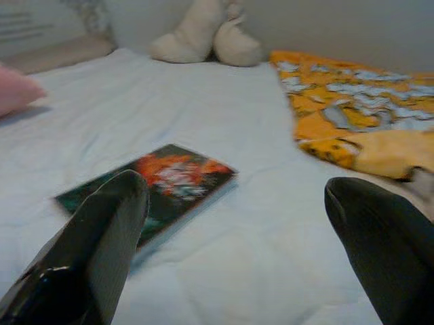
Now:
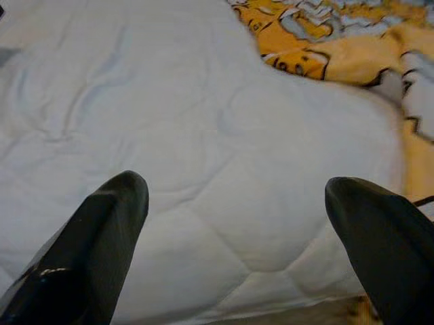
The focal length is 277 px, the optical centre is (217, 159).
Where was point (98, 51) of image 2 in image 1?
[157, 125]
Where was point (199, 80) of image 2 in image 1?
[228, 156]
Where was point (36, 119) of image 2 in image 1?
[88, 173]
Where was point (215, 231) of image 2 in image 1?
[189, 297]
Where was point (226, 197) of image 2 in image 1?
[210, 267]
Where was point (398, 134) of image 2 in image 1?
hidden
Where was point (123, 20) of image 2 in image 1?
[187, 101]
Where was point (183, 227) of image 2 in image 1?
[162, 286]
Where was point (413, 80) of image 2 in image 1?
out of view
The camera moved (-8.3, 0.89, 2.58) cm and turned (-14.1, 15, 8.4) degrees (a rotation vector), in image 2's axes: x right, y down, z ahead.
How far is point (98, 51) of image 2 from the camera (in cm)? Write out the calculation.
In image 1: (157, 125)
Lens distortion: small
Corrected for the turn = (157, 125) rotated by (14.1, -15, -8.4) degrees = (57, 61)
Shift in x = 57 - 98 = -41 px
Pixels from centre = 57 - 217 = -160 px
Depth = (focal length * move right - pixels from centre * move ahead) / shift = (277 * (-8.3) - (-160) * 2.58) / (-41) = (-2299.1 - (-412.8)) / (-41) = -1886.3 / (-41) = 46.0 cm
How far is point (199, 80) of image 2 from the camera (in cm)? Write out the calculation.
In image 1: (228, 156)
Lens distortion: small
Corrected for the turn = (228, 156) rotated by (14.1, -15, -8.4) degrees = (148, 89)
Shift in x = 148 - 199 = -51 px
Pixels from centre = 148 - 217 = -69 px
Depth = (focal length * move right - pixels from centre * move ahead) / shift = (277 * (-8.3) - (-69) * 2.58) / (-51) = (-2299.1 - (-178.02)) / (-51) = -2121.08 / (-51) = 41.6 cm
